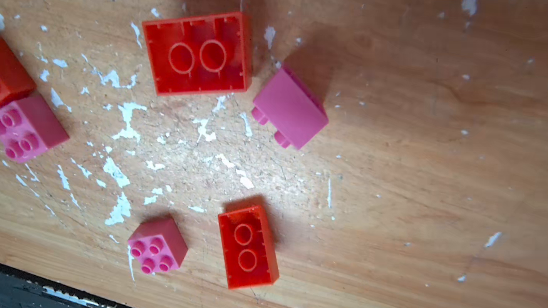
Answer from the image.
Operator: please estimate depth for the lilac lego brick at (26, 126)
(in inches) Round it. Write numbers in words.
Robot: Seven inches.
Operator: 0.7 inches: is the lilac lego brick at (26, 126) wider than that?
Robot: Yes.
